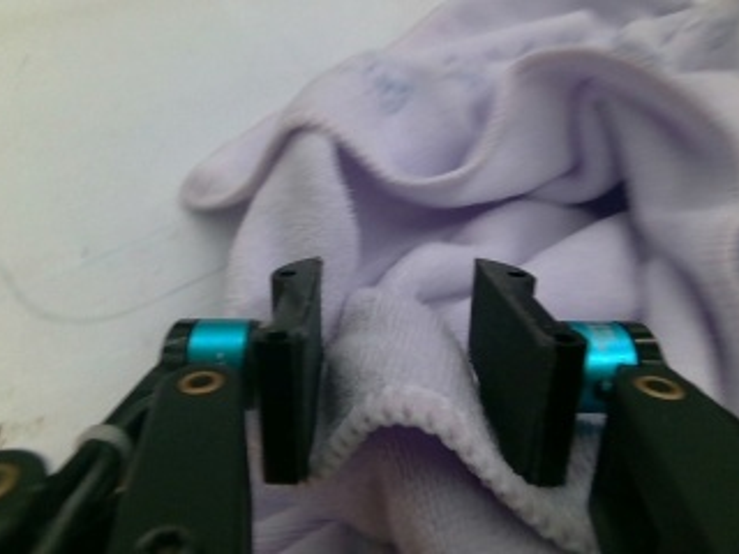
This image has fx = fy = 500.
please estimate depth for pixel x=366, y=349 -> 9.8 cm
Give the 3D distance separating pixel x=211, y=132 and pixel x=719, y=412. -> 18.6 cm
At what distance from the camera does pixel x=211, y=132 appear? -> 19.7 cm
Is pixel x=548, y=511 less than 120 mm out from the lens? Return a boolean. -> true
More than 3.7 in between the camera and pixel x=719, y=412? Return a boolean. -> false
